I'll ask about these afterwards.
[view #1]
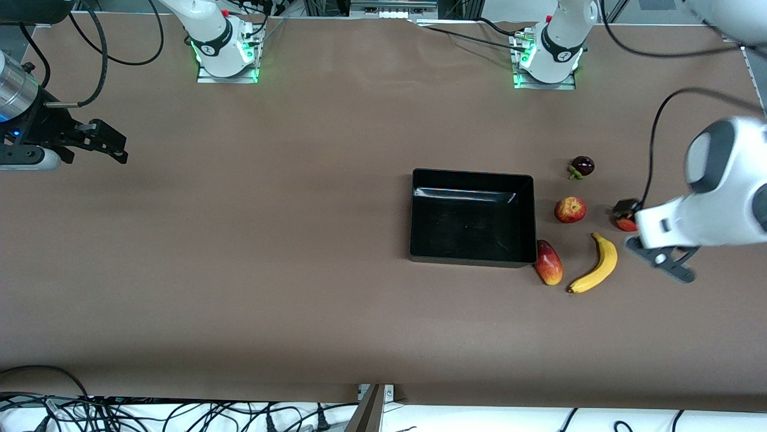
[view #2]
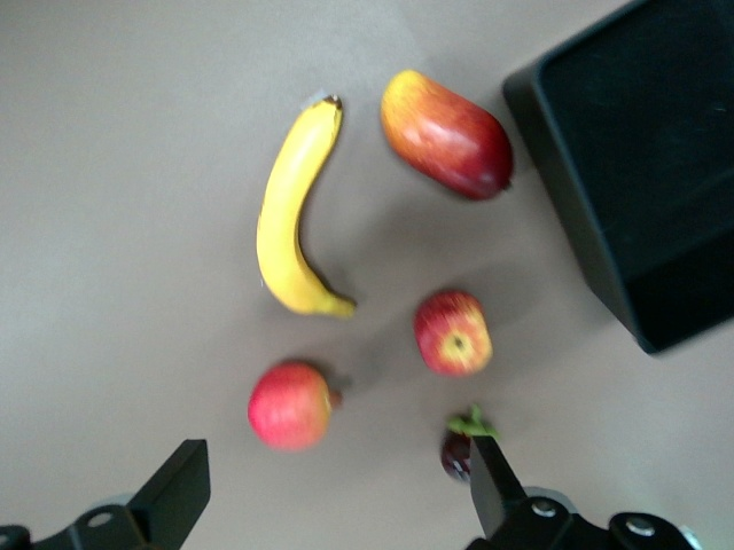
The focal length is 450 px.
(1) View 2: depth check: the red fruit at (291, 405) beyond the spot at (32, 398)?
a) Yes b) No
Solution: b) No
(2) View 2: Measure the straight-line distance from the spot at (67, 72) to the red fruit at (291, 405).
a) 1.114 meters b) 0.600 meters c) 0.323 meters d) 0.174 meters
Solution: c) 0.323 meters
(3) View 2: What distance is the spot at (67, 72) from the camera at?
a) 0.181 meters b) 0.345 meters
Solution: b) 0.345 meters
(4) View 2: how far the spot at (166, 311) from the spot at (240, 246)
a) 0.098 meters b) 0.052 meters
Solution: a) 0.098 meters
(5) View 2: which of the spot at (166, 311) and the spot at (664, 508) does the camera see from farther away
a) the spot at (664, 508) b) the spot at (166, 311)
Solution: a) the spot at (664, 508)
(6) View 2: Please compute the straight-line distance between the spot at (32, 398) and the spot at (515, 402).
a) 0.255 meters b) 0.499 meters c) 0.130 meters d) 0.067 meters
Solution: b) 0.499 meters
